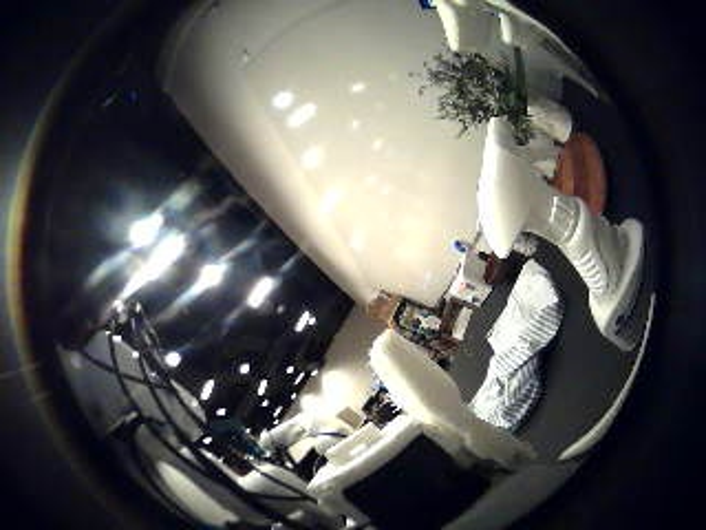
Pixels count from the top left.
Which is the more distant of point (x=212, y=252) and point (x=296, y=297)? point (x=296, y=297)
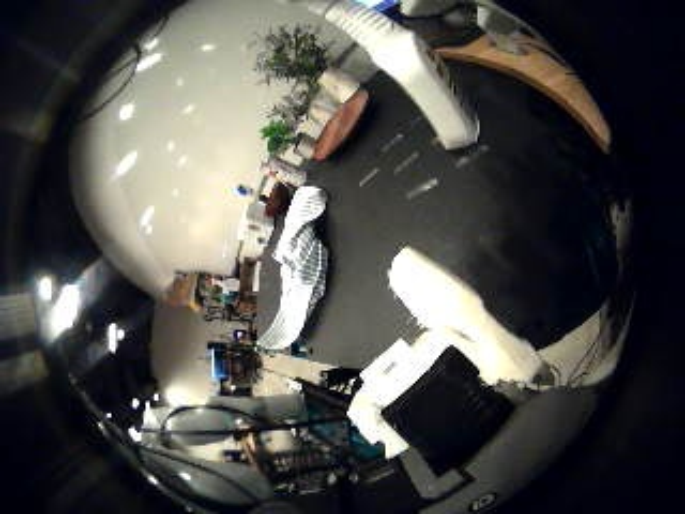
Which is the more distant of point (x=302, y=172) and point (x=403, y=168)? point (x=302, y=172)
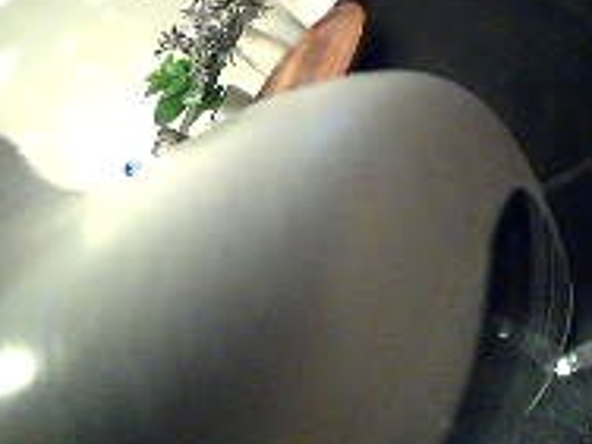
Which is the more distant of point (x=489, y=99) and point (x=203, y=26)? point (x=203, y=26)
